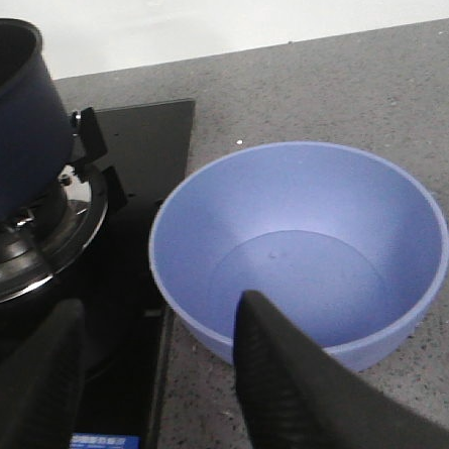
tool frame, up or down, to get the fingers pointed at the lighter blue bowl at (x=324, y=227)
down
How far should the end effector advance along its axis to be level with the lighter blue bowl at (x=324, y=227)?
around 20.1 cm
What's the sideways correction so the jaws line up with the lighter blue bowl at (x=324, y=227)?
right by 11.1 cm
